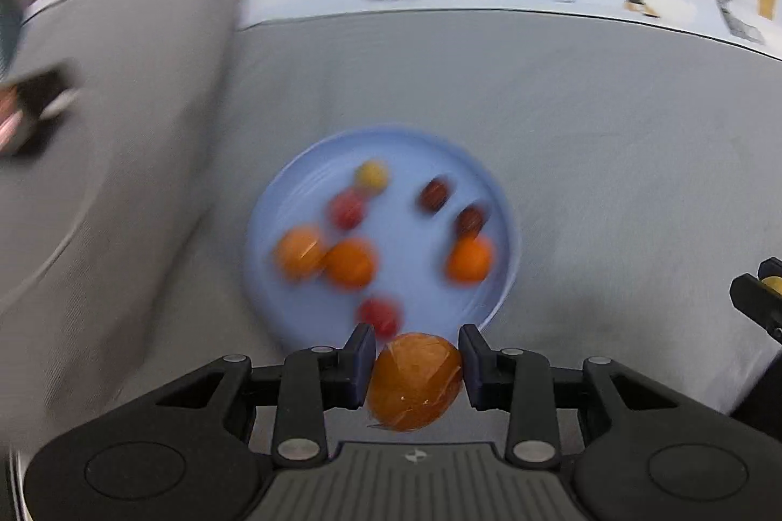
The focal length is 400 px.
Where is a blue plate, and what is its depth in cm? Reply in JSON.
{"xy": [306, 314], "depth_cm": 27.3}
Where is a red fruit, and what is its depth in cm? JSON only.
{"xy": [348, 205], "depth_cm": 29.5}
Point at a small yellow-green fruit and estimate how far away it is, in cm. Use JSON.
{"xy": [372, 176], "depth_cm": 31.1}
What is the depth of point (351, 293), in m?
0.284
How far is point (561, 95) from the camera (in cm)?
38.6
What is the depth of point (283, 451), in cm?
5.8
